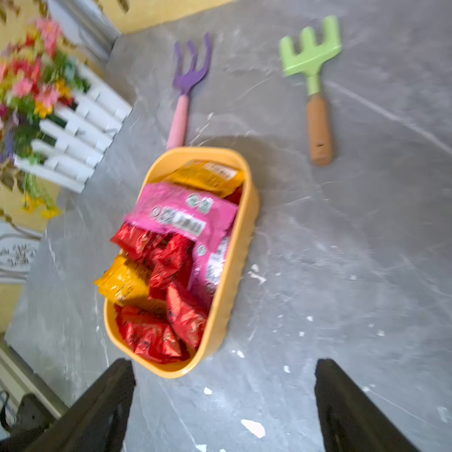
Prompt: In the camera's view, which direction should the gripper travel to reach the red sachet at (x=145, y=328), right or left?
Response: left

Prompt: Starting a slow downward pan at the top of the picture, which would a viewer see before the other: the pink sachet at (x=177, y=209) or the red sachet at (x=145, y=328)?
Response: the pink sachet

